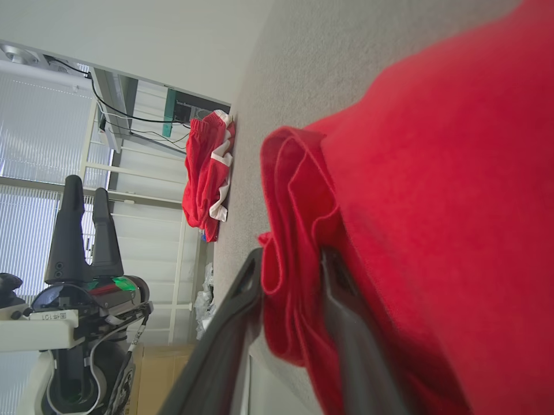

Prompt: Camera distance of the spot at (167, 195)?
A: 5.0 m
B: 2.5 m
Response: B

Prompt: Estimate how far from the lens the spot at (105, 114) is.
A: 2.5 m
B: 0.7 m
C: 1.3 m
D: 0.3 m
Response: C

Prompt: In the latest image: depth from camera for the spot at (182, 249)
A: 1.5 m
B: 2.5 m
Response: B

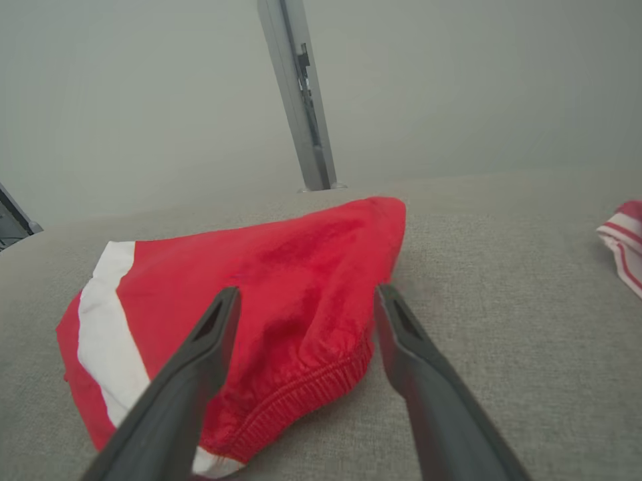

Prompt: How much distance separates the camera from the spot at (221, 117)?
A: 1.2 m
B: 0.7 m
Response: B

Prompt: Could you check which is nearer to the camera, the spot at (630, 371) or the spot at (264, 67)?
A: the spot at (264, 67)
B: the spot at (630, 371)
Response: B

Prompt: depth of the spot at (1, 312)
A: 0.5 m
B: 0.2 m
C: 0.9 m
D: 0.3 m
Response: D

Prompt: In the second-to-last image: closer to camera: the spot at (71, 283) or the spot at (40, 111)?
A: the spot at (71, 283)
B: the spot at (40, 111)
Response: A

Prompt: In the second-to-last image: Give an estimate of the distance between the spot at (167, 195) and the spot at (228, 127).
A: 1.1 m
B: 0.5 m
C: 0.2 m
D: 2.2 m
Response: D

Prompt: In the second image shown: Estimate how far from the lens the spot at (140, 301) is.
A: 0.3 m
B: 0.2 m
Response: B

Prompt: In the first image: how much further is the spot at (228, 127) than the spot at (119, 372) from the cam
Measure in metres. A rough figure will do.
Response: 0.2 m.

